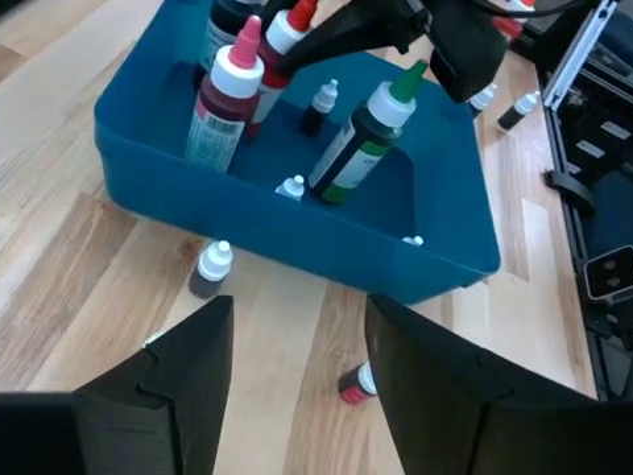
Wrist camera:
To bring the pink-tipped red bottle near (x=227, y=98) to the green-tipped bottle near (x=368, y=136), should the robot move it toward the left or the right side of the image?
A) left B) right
B

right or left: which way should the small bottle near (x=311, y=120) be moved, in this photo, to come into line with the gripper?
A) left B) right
A

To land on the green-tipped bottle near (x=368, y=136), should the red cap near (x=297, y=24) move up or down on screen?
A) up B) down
B

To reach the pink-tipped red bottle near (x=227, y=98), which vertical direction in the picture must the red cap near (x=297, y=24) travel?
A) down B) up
A

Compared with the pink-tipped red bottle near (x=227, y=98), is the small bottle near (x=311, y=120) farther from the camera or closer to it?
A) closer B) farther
B

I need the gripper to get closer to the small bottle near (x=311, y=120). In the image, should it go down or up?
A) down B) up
B

